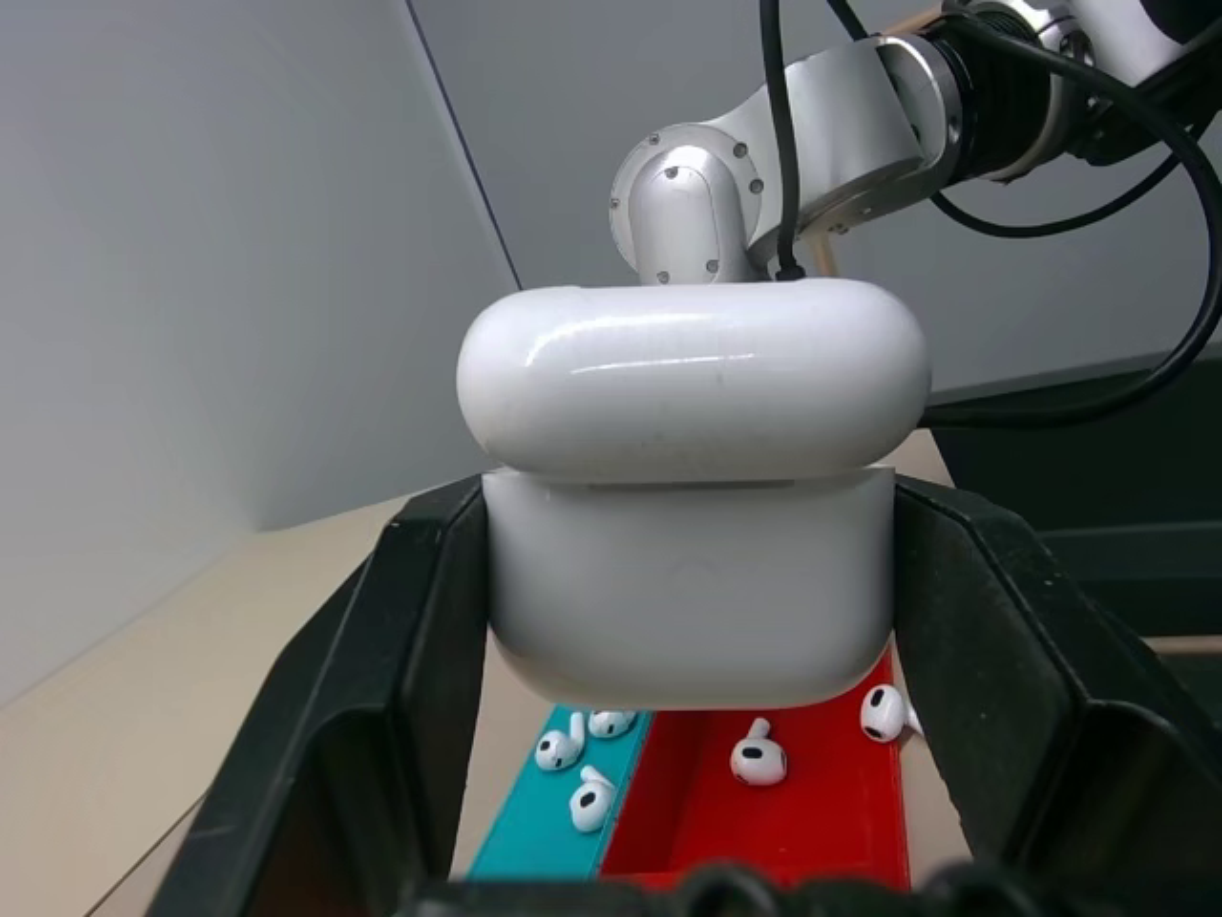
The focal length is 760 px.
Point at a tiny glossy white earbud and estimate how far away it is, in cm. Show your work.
Pixel: (884, 707)
Opposite edges: (882, 684), (894, 740)
Size in the image = √((894 - 882)² + (740 - 684)²) = 57 px
Real size ≈ 1.8 cm
Distance = focal length × real size / size in the image = 760 × 1.8 / 57 = 24.0 cm
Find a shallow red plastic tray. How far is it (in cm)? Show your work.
Pixel: (659, 835)
Opposite edges: (636, 772), (898, 772)
Size in the image = 898 - 636 = 262 px
Real size ≈ 8.1 cm
Distance = focal length × real size / size in the image = 760 × 8.1 / 262 = 23.5 cm
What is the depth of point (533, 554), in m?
0.090
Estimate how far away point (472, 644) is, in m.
0.086
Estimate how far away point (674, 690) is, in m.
0.091
